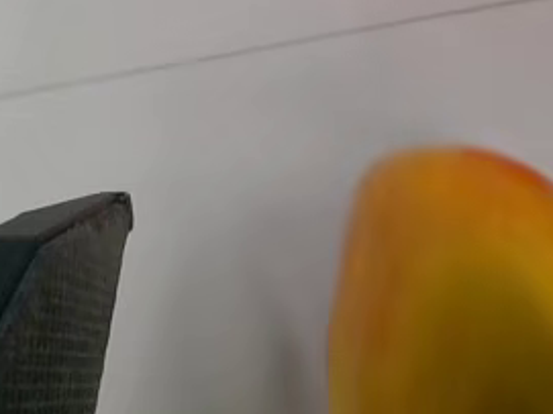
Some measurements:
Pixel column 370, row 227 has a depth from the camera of 0.148 m.
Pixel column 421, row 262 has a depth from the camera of 0.132 m.
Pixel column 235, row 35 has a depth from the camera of 0.270 m.
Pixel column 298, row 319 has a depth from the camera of 0.176 m.
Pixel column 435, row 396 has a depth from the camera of 0.119 m.
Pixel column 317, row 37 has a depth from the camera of 0.265 m.
